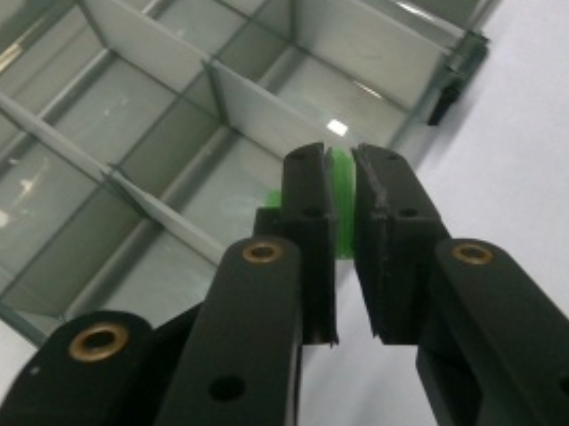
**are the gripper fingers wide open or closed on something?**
closed on something

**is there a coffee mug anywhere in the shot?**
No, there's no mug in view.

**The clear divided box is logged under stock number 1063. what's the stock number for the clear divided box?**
1063

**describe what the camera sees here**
A black gripper is pinching something green next to a clear box split into compartments, on a pale surface.

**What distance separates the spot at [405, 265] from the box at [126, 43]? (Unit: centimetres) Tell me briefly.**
Somewhere around 15.0cm.

